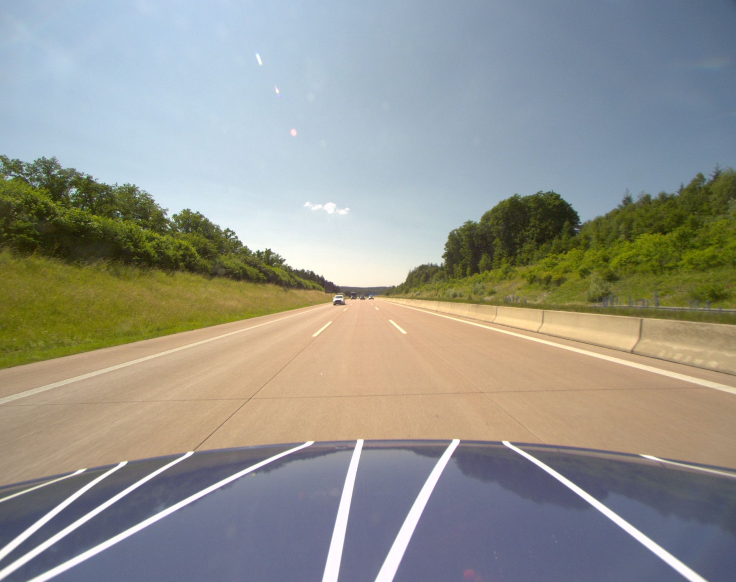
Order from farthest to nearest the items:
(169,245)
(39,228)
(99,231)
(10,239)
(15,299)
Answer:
1. (169,245)
2. (99,231)
3. (39,228)
4. (10,239)
5. (15,299)

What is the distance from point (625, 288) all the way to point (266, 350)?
4475cm

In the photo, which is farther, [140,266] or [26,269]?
[140,266]

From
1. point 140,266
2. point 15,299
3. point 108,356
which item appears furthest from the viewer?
point 140,266

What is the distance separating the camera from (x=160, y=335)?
13.0m

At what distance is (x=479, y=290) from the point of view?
80520 mm

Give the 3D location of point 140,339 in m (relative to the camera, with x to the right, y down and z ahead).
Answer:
(-9.60, 2.05, 11.58)

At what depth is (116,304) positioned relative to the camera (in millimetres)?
15511

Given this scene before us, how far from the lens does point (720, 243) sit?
114 ft

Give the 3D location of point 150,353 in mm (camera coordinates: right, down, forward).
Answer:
(-7006, 1996, 8844)

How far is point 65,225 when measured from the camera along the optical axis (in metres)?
19.0

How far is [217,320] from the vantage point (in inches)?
828

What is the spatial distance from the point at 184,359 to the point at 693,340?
1173 cm

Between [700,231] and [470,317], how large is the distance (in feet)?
140

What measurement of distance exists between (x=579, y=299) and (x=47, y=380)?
163ft

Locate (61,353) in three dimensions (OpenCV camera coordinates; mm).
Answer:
(-9434, 1908, 8374)

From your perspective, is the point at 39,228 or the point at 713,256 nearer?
the point at 39,228

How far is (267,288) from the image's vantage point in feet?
169

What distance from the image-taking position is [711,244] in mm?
34730

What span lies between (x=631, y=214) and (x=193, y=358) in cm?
8758

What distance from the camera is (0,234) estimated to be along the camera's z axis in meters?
15.3

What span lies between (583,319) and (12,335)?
19.1 meters

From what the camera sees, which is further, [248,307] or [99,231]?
[248,307]
